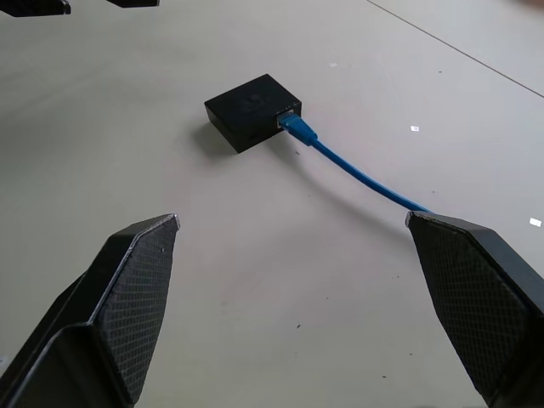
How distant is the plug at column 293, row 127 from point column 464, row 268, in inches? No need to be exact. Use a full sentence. The actual distance between point column 464, row 268 and the plug at column 293, row 127 is close to 6 inches.
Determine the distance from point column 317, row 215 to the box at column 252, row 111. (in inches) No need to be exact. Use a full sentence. Measured in 3D, the distance from point column 317, row 215 to the box at column 252, row 111 is 3 inches.
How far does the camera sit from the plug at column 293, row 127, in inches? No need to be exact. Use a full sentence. Looking through the camera, the plug at column 293, row 127 is about 8 inches away.
